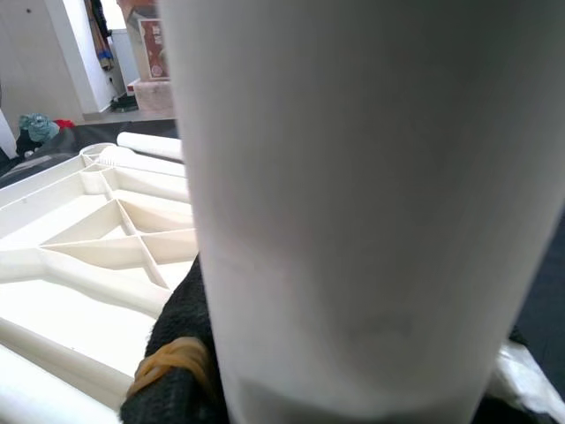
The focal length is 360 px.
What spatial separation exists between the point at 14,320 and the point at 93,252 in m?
0.083

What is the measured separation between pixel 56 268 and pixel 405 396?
0.368m

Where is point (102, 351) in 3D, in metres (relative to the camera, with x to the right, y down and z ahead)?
(-0.130, 0.105, 0.256)

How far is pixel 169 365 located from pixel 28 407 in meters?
0.216

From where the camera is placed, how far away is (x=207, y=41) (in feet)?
0.164

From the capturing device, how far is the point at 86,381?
0.240 meters

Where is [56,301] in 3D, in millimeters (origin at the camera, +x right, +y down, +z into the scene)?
(-200, 85, 312)

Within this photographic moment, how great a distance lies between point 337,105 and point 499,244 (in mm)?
33

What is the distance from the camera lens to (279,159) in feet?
0.172

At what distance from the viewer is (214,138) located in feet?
0.181

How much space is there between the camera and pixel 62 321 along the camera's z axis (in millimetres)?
288

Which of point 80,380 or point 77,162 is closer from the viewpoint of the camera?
point 80,380

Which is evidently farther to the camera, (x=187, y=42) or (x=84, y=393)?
(x=84, y=393)

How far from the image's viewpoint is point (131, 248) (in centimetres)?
35.1

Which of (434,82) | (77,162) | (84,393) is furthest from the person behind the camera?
(77,162)

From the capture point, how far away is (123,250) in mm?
351

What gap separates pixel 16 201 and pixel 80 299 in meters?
0.218

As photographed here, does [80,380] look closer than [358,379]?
No

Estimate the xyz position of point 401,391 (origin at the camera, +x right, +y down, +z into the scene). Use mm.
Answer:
(22, 35, 66)

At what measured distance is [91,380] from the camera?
0.787 ft

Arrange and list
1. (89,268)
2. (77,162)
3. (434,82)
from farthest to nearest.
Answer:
1. (77,162)
2. (89,268)
3. (434,82)

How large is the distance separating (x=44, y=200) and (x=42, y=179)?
0.045 meters

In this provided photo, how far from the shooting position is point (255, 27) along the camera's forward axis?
48 mm
